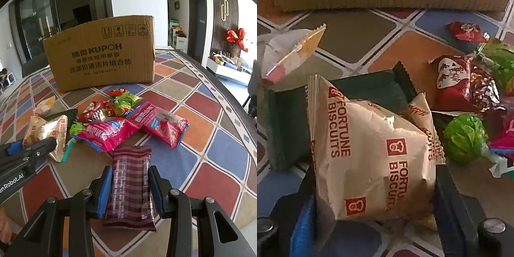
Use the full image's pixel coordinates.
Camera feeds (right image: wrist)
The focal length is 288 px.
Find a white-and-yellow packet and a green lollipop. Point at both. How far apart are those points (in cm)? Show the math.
White-and-yellow packet: at (274, 62), depth ≈ 14.1 cm
Green lollipop: at (465, 139), depth ≈ 14.3 cm
Difference across the image ≈ 10.6 cm
Depth difference = 14.3 − 14.1 = 0.2 cm
Total distance = √(difference across the image² + depth difference²) = √(10.6² + 0.2²) = 10.6 cm
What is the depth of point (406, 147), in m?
0.10
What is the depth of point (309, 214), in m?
0.09
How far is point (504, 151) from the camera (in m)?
0.14
